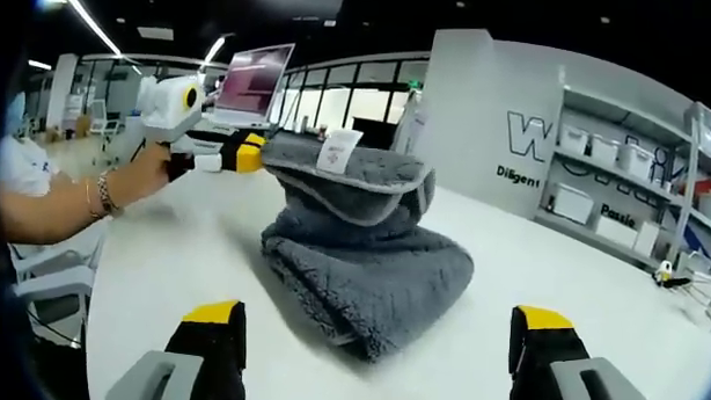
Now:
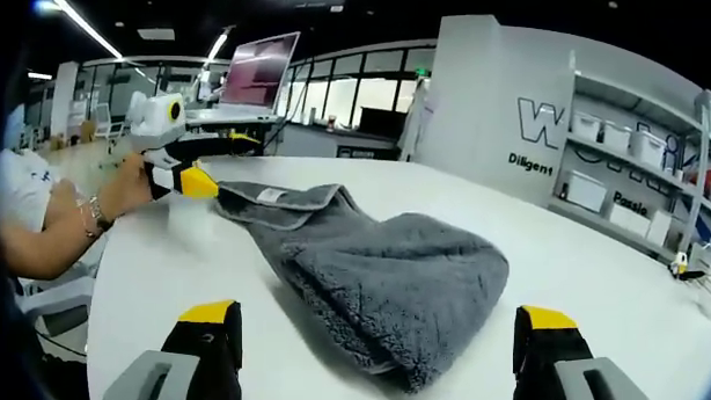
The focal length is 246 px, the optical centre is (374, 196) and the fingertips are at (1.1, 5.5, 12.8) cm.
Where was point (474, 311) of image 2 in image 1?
[432, 297]
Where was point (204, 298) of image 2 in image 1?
[207, 297]
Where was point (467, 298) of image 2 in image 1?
[426, 285]
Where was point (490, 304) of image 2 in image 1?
[452, 295]
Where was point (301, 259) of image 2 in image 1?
[282, 248]
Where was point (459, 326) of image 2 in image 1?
[415, 307]
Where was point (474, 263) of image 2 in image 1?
[436, 258]
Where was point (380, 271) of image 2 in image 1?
[348, 259]
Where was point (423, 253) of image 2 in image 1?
[389, 247]
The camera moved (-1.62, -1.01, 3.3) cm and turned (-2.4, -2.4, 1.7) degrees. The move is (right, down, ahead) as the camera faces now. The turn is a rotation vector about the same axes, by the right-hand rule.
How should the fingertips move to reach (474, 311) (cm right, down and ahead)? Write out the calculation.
Match in image 1: (432, 297)
Lens distortion: too large to triangulate
Estimated depth ~ 16.0 cm
Right of the camera ~ 7.5 cm
Down from the camera ~ 8.7 cm
Offset = (right, down, depth) - fingertips = (7.5, 8.7, 16.0) - (1.1, 5.5, 12.8) = (6.4, 3.2, 3.2) cm
Between the fingers? no
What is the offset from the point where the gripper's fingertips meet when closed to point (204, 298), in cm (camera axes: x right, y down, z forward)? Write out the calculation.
Match in image 1: (207, 297)
Lens distortion: too large to triangulate
Estimated depth ~ 15.4 cm
Right of the camera ~ -14.1 cm
Down from the camera ~ 8.5 cm
Offset = (right, down, depth) - fingertips = (-14.1, 8.5, 15.4) - (1.1, 5.5, 12.8) = (-15.2, 3.0, 2.6) cm
Between the fingers? no
